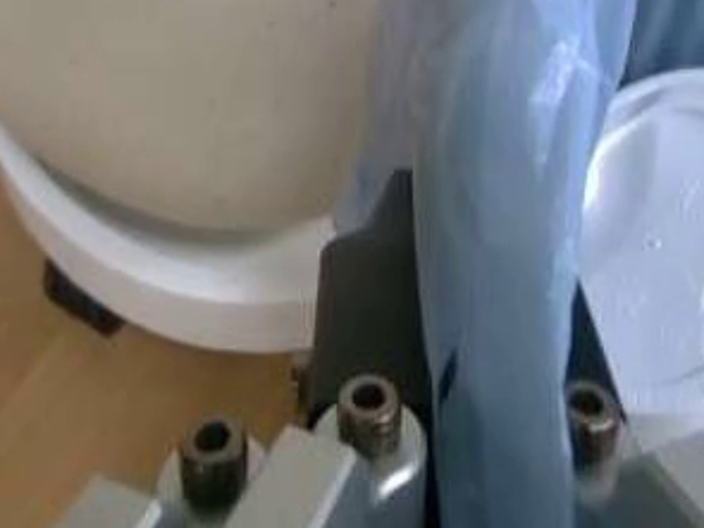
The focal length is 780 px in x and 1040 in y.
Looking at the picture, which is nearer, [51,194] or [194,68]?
[194,68]

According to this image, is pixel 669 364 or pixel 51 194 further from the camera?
pixel 51 194

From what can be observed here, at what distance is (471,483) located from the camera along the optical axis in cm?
9.5

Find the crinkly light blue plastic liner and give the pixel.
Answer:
(499, 357)

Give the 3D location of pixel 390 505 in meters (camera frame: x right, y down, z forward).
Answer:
(0.005, 0.021, 0.091)

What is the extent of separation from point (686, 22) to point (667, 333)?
0.07m

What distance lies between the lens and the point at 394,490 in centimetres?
9.0

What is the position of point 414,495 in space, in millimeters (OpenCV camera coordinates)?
(7, 20, 92)

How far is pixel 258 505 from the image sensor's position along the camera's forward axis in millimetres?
78

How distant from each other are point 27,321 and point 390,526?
495mm

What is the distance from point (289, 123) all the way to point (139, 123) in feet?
0.20

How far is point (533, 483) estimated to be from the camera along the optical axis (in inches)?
3.58

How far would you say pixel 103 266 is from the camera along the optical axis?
0.44 m

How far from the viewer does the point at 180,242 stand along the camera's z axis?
16.91 inches

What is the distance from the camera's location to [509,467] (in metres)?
0.09

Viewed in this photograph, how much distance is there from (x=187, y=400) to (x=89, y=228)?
0.12 metres

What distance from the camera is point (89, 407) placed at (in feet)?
1.68
